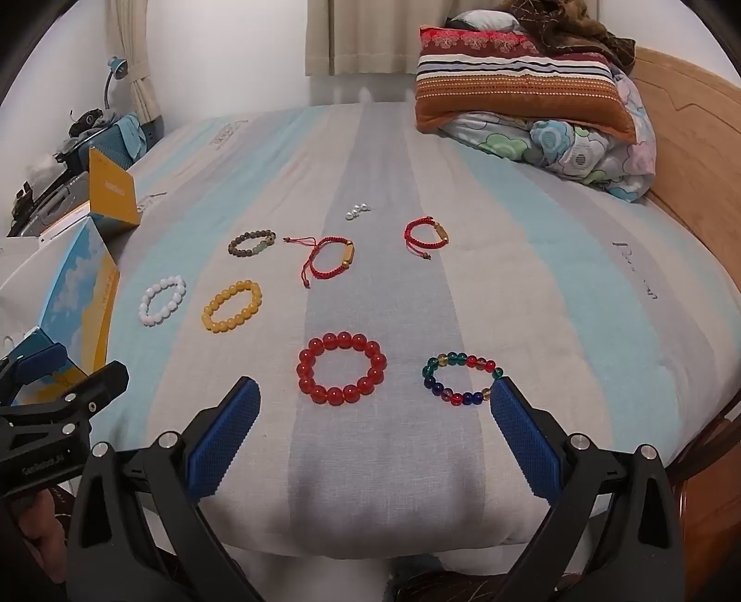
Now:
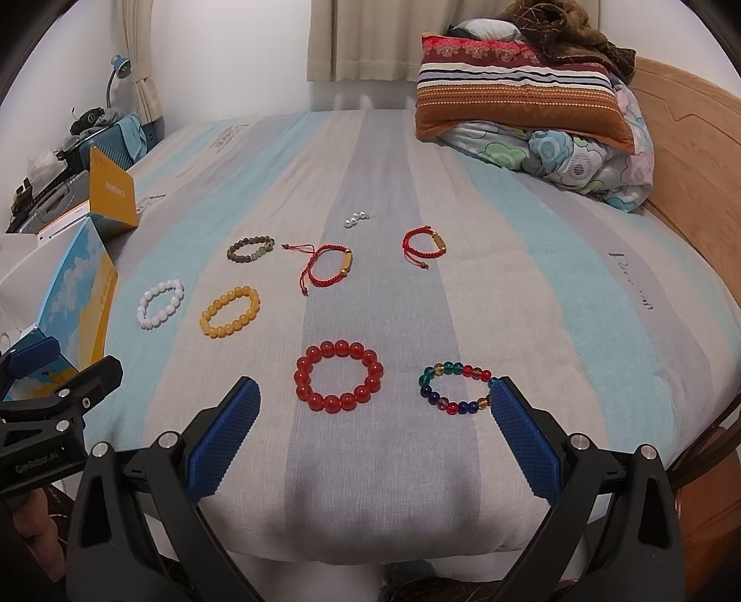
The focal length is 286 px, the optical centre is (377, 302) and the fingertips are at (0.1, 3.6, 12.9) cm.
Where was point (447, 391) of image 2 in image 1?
[451, 381]
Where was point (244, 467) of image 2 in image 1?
[246, 464]
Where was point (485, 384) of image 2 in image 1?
[489, 375]
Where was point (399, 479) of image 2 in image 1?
[402, 472]
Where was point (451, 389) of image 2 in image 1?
[455, 379]
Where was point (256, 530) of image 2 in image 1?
[259, 526]
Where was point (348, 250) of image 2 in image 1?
[349, 242]
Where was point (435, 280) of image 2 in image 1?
[437, 271]
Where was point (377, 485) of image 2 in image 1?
[381, 478]
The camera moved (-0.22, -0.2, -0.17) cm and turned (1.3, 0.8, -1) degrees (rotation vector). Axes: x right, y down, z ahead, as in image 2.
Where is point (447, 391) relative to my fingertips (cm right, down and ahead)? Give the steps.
In image 1: (451, 381)
Lens distortion: small
With the camera's turn undone = (451, 381) rotated by (-1.3, -0.8, 1) degrees = (446, 389)
Shift in y = 389 − 391 = -2 px, too small to triangulate
Estimated depth ≈ 22.8 cm
Right of the camera ≈ 5.9 cm
Down from the camera ≈ 7.5 cm
From the fingertips = (right, down, depth) − fingertips = (5.9, 7.5, 22.8) − (0.1, 3.6, 12.9) = (5.8, 3.9, 9.9) cm
Between the fingers? no
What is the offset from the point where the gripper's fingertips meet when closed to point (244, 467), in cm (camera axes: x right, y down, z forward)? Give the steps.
In image 1: (246, 464)
Lens distortion: too large to triangulate
Estimated depth ≈ 17.3 cm
Right of the camera ≈ -10.0 cm
Down from the camera ≈ 12.6 cm
From the fingertips = (right, down, depth) − fingertips = (-10.0, 12.6, 17.3) − (0.1, 3.6, 12.9) = (-10.1, 9.0, 4.4) cm
Between the fingers? no
